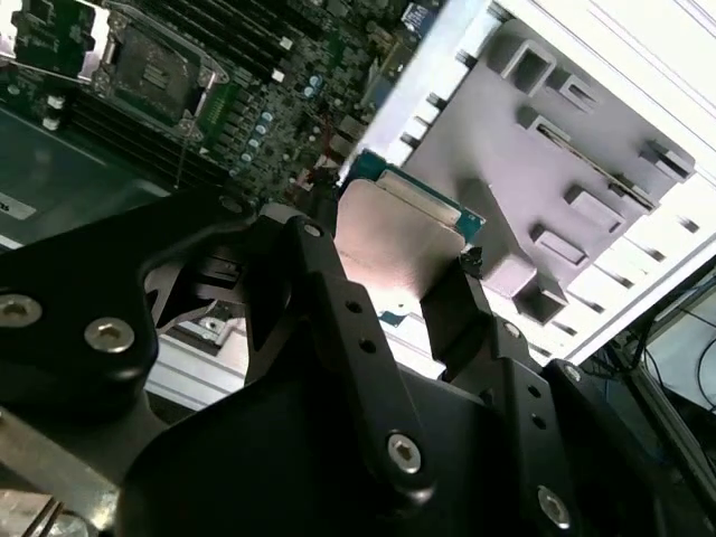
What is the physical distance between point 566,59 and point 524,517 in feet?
1.25

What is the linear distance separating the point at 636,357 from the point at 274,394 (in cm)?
138.1

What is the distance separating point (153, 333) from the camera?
2.67 inches

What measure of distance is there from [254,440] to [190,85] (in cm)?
36.1

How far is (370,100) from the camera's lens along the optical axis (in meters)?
0.26

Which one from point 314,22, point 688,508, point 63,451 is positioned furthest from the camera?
point 314,22

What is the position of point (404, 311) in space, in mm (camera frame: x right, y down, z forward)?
(17, 16, 157)

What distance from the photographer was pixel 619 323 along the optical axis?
0.50 meters

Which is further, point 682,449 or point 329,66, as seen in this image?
point 682,449

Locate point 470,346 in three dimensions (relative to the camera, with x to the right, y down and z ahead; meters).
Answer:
(0.032, 0.022, 0.123)

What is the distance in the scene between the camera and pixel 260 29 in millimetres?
334

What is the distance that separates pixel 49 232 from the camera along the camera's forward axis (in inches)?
11.45

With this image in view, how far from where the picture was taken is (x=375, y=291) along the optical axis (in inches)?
5.97

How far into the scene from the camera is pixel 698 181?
16.00 inches

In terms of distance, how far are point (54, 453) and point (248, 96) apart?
1.126 feet

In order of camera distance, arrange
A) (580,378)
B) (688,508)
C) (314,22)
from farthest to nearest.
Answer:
(314,22)
(580,378)
(688,508)

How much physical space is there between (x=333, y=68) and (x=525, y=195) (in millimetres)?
207

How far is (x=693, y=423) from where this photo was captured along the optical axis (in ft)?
5.59

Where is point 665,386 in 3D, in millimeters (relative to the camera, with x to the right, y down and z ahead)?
(1065, 414, 1512)

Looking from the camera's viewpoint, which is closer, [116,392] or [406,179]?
[116,392]

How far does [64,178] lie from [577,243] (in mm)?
459

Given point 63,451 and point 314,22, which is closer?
point 63,451

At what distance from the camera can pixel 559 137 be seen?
0.36 meters
